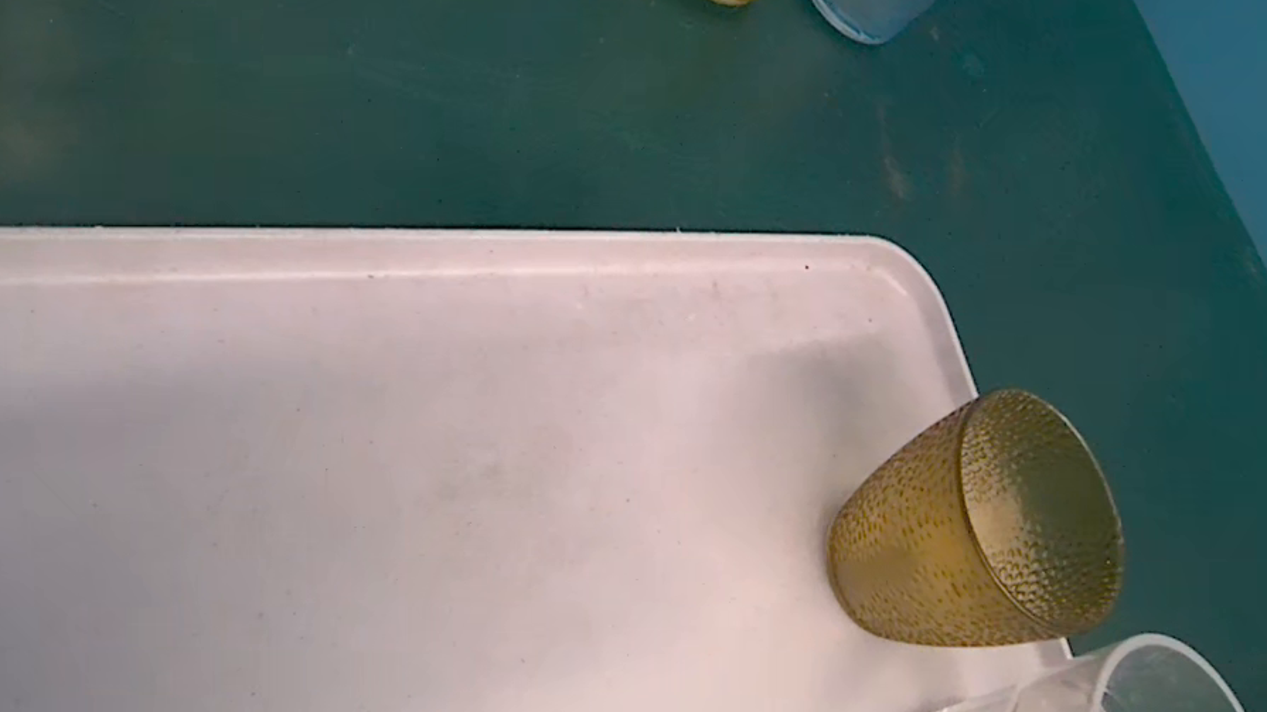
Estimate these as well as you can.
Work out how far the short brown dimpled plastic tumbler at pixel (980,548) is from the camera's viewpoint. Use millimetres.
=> 276 mm
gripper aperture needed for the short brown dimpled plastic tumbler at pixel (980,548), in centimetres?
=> 9.3 cm
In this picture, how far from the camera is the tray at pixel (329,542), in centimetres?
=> 24.8 cm
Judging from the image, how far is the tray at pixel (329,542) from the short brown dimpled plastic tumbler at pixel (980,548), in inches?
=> 7.0 in
